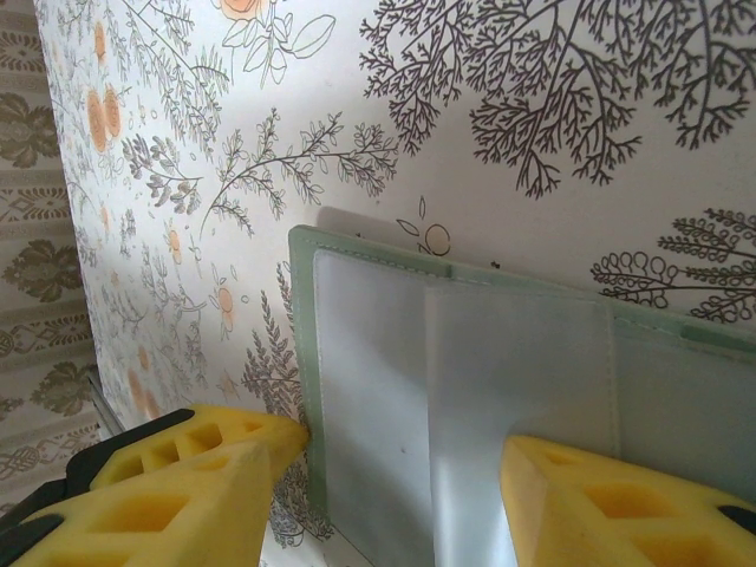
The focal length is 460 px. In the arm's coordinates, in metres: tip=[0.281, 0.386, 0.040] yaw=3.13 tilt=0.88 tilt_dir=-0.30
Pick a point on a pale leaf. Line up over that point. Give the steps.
Pale leaf: pixel (520, 378)
Where the gripper would land: (450, 425)
Gap right in the image ≈ 0.015 m
Gap up in the image ≈ 0.015 m
Image right, in the arm's axes = (cos(yaw), sin(yaw)) = (cos(3.13), sin(3.13)) = (-1.000, 0.012)
Image up, in the arm's axes = (-sin(yaw), cos(yaw)) = (-0.012, -1.000)
Move = gap right × image right + gap up × image up = 0.015 × (-1.000, 0.012) + 0.015 × (-0.012, -1.000) = (-0.015, -0.015) m
Goal = tip + move = (0.281, 0.386) + (-0.015, -0.015) = (0.266, 0.371) m
Distance to move = √((-0.015)² + (-0.015)²) = 0.021 m
Lined up to begin with (within 0.02 m)? 0.021 ≥ 0.02, so no
